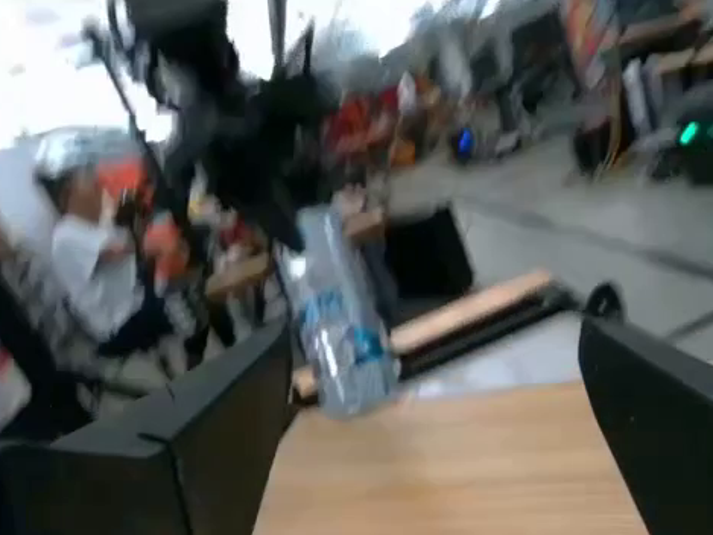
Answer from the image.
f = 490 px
> please estimate depth for the point at [277, 392]
[centimeters]
9.5 cm
> Quick one: depth of the point at [475, 85]? [centimeters]
492.3 cm
> Of the point at [90, 110] and the point at [621, 418], which is a longer way from the camera?
the point at [90, 110]
> Estimate the distance between the camera and the point at [648, 433]. [centimeters]
7.9 cm
> Give the depth of the point at [458, 263] relative to the camera. [centimeters]
298.0 cm
> does the point at [505, 405] exceed 60 cm in distance from the camera
no
> How much is the distance from the point at [90, 110] to the point at [475, 85]? [centimeters]
345.8 cm
